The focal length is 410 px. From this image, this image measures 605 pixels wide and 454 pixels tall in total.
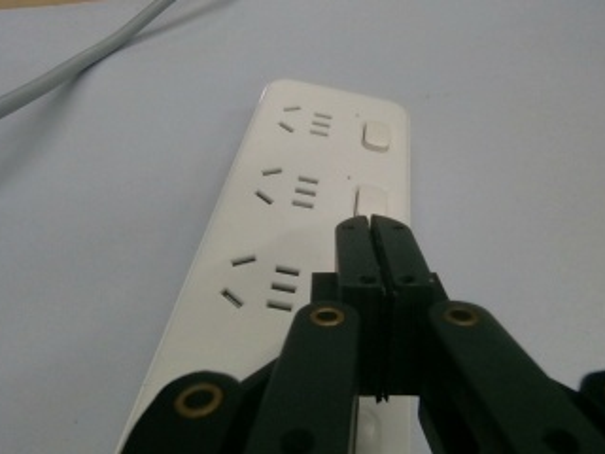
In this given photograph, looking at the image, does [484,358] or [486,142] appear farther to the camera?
[486,142]

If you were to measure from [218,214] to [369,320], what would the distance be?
0.080 meters

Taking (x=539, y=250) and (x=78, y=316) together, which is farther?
(x=539, y=250)

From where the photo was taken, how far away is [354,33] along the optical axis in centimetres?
30.2

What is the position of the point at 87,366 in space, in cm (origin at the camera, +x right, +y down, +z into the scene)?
(-6.9, 4.5, 13.6)

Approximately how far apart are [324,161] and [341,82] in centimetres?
11.3

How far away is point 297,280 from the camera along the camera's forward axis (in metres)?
0.130

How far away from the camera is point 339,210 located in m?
0.151

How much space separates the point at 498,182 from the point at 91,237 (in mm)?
198

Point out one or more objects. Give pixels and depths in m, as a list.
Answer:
- power strip (295,218): 0.146 m

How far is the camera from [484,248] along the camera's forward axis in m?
0.186

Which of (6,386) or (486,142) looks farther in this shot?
(486,142)

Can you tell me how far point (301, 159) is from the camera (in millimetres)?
165

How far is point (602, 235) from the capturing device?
20.0cm

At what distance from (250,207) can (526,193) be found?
154mm

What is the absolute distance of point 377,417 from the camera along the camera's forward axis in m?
0.088

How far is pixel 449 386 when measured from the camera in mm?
63

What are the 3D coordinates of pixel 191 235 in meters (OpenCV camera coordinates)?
(-0.045, 0.003, 0.173)
